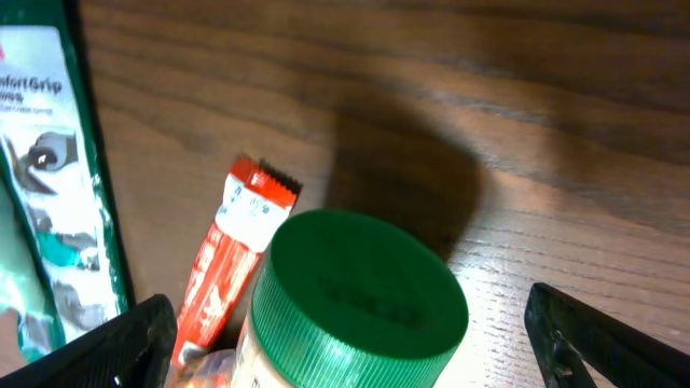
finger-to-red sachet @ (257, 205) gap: 8cm
